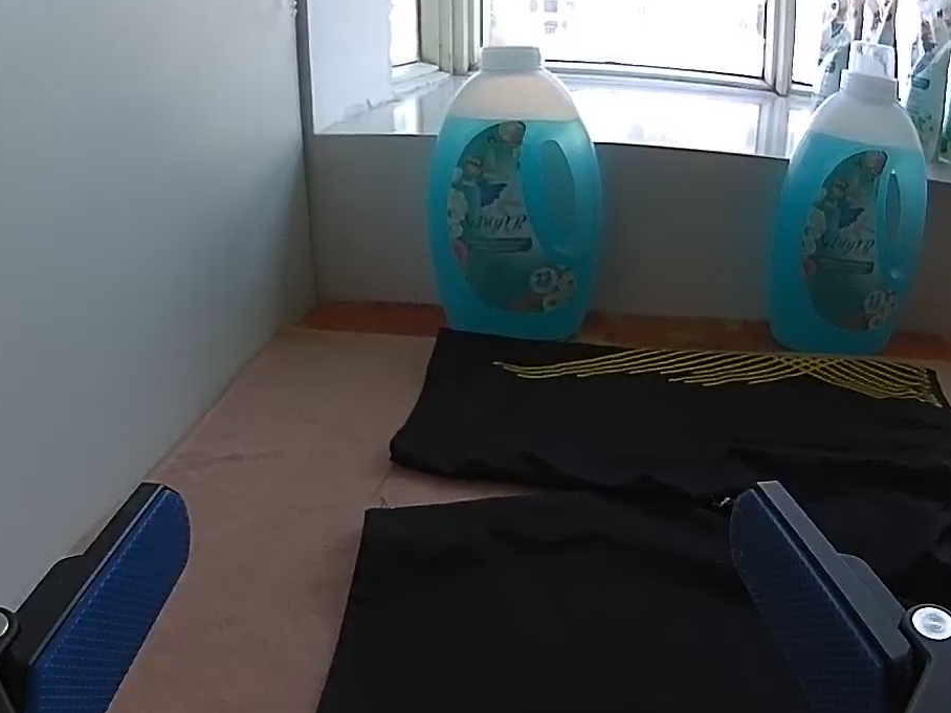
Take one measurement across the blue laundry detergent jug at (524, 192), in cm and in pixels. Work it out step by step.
Real size ≈ 16.3 cm
Endpoints: (429, 186), (600, 197)
Apparent size = √((600 - 429)² + (197 - 186)²) = 171 px
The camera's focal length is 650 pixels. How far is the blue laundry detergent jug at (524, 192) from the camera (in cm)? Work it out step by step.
Distance = focal length · real size / apparent size = 650 · 16.3 / 171 = 62.0 cm
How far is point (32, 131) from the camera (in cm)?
30.4
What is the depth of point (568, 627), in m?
0.301
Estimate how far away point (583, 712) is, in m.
0.253
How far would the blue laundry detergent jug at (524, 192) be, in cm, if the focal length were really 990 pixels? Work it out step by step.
Distance = focal length · real size / apparent size = 990 · 16.3 / 171 = 94.4 cm
